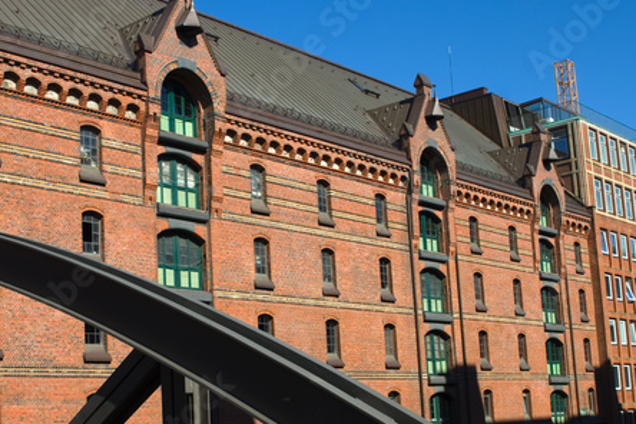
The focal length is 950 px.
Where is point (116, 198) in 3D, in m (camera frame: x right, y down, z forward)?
(-4.61, -0.32, 21.52)

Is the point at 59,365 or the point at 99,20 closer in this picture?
the point at 59,365

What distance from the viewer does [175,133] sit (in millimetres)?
23245

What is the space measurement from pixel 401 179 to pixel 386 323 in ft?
15.6

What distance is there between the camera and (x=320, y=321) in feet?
86.3

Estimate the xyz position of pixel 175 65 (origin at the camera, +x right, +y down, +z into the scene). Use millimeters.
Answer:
(-3466, -3554, 23094)

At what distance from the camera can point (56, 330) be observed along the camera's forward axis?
19622 millimetres

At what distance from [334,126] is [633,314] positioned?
20.5m

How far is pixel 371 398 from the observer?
16.8 feet

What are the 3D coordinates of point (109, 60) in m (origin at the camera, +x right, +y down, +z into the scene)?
(-4.89, -3.55, 22.20)

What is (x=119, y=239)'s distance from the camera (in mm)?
21381

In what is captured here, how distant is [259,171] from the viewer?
2565cm

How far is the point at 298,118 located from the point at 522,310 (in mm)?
12892

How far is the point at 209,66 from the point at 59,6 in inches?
161

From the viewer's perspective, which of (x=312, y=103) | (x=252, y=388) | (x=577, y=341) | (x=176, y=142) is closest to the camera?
(x=252, y=388)

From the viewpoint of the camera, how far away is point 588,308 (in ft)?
131

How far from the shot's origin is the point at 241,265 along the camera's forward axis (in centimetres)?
2425

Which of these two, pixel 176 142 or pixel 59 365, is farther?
pixel 176 142

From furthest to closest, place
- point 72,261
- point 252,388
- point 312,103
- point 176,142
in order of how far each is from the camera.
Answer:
point 312,103, point 176,142, point 72,261, point 252,388

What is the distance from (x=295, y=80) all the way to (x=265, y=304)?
30.2 feet

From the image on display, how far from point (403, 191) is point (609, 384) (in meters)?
14.5

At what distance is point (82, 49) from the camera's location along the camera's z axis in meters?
22.0
